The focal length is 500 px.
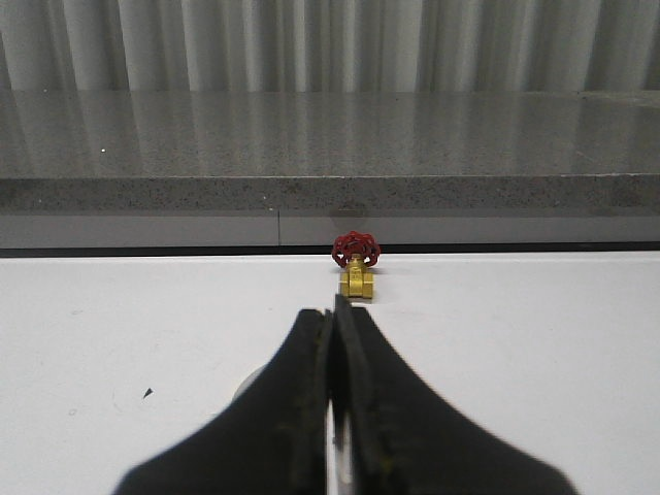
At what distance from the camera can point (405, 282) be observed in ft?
1.77

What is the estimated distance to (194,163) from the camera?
2.020 ft

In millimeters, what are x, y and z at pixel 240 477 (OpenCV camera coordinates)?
(-10, 29, 58)

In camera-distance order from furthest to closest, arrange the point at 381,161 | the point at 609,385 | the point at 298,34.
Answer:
the point at 298,34 → the point at 381,161 → the point at 609,385

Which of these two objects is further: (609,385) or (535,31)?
(535,31)

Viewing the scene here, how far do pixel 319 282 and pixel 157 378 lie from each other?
196 mm

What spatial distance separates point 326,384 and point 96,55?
123.1 centimetres

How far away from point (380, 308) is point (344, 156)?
0.23m

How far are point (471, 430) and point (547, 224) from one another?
0.57 meters

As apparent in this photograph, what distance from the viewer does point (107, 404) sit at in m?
0.38

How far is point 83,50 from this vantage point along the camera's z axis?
3.666 ft

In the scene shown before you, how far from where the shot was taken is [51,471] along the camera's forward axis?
323mm

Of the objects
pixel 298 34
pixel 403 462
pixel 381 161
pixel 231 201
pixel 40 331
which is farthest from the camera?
pixel 298 34

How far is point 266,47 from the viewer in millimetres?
1099

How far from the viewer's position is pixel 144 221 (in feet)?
1.93

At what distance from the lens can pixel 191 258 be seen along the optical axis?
596 mm

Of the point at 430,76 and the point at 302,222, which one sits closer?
the point at 302,222

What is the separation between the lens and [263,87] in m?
1.13

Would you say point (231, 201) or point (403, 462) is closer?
point (403, 462)

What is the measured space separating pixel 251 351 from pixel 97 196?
0.28 metres

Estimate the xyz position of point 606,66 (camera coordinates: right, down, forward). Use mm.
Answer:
(593, -340, 1096)

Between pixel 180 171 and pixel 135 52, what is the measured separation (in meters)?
0.67

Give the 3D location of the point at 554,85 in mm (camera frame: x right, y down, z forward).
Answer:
(484, -302, 1103)
